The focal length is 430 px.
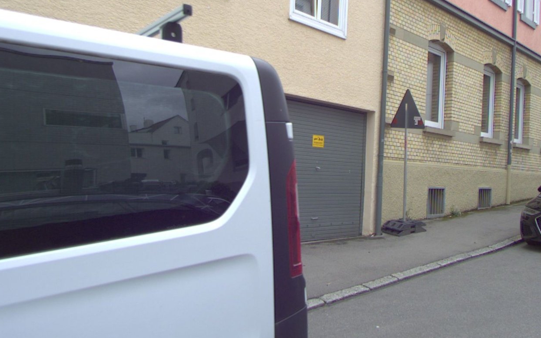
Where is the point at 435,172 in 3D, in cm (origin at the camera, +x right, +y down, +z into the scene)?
(381, 8, 994)

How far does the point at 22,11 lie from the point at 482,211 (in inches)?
451

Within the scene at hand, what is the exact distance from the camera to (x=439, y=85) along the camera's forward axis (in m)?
10.7

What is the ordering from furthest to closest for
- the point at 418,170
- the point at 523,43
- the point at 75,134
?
the point at 523,43, the point at 418,170, the point at 75,134

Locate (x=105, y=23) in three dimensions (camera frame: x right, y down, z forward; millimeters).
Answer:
(-478, -409, 1241)

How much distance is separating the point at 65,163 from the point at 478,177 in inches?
464

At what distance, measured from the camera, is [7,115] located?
113 centimetres

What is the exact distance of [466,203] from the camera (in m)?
11.0

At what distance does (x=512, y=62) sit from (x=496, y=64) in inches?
29.5

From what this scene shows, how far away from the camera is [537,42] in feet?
45.1

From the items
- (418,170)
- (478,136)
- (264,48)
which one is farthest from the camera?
(478,136)

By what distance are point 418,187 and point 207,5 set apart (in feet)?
28.5

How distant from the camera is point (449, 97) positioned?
34.8ft

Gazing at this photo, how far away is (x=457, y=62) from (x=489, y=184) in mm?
3446

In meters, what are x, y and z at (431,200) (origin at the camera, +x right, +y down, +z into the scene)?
(3.88, 0.73, 10.43)

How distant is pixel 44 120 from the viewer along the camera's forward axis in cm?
118

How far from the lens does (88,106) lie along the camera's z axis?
128 cm

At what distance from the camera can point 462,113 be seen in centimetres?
1078

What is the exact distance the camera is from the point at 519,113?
46.2 feet

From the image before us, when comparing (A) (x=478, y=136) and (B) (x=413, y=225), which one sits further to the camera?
(A) (x=478, y=136)

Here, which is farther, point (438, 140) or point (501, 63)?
point (501, 63)

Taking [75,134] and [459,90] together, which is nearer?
[75,134]

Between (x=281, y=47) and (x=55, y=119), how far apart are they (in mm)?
806
